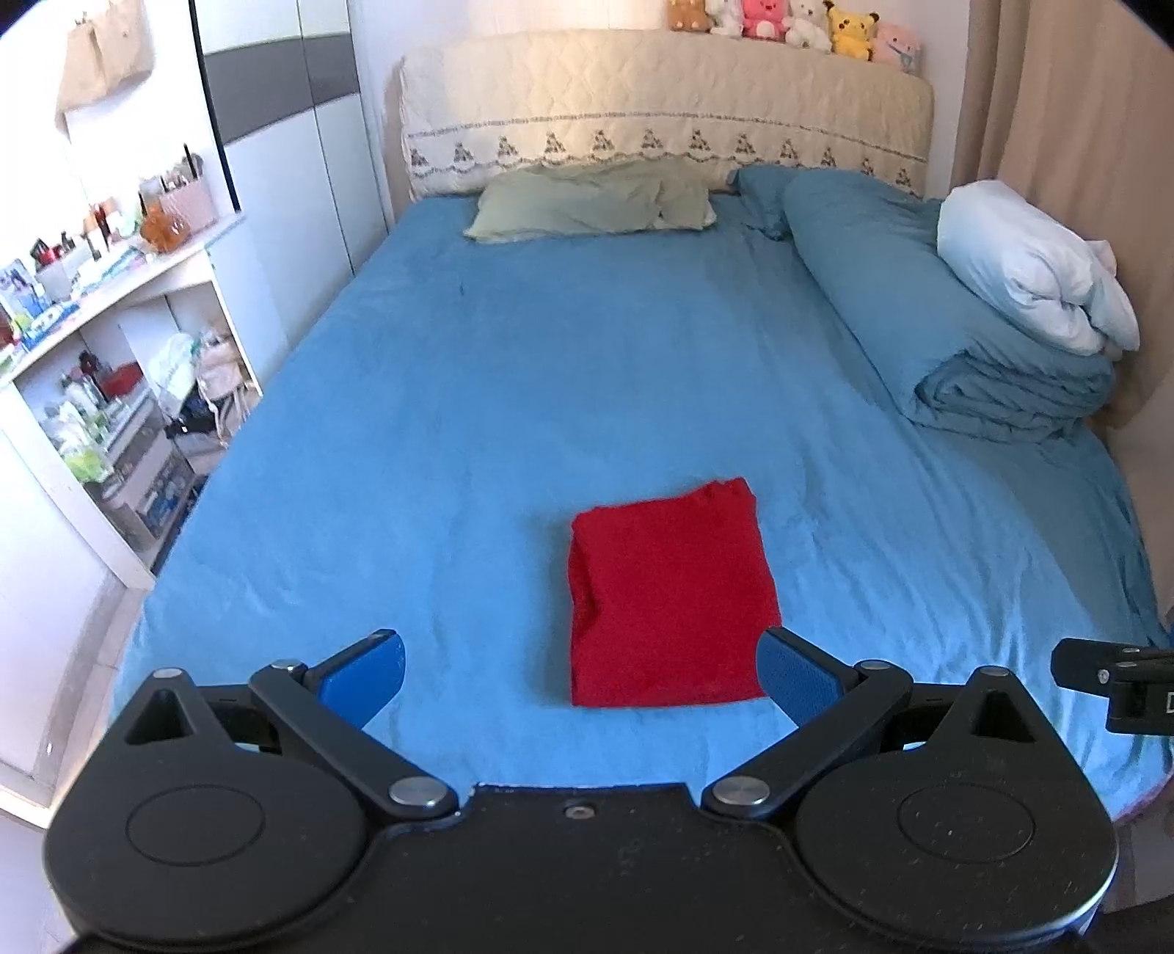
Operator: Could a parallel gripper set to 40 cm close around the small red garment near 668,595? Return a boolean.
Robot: True
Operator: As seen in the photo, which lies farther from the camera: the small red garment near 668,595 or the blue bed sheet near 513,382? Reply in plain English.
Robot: Checking the small red garment near 668,595 against the blue bed sheet near 513,382, the farther from the camera turns out to be the blue bed sheet.
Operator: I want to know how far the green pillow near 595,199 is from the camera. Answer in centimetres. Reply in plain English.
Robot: The distance between the lens and the green pillow near 595,199 is 130.4 cm.
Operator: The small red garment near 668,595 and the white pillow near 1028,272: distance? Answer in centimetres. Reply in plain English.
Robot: Straight-line distance, the small red garment near 668,595 to the white pillow near 1028,272: 79.5 cm.
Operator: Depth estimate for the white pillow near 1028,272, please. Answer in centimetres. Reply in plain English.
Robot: Relative to the camera, the white pillow near 1028,272 sits at a depth of 62.4 cm.
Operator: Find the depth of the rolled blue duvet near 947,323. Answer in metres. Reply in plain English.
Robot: The distance between the lens and the rolled blue duvet near 947,323 is 0.711 m.
